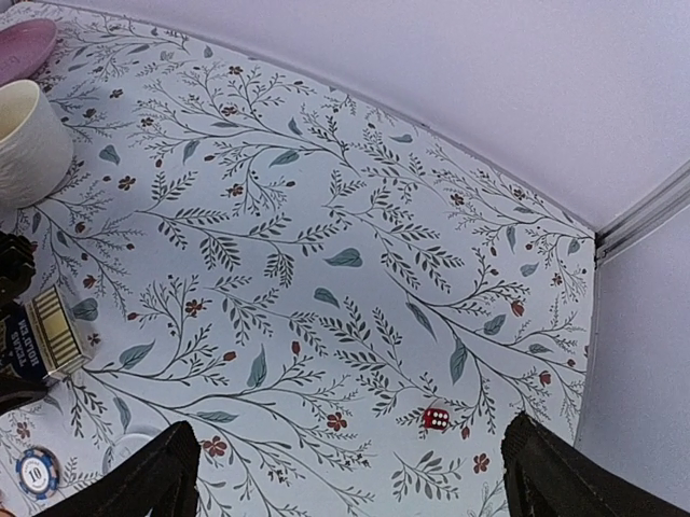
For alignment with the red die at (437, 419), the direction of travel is right.
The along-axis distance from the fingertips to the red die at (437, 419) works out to 4.4 inches.
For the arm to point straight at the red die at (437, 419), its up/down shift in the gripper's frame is 5.1 inches down.
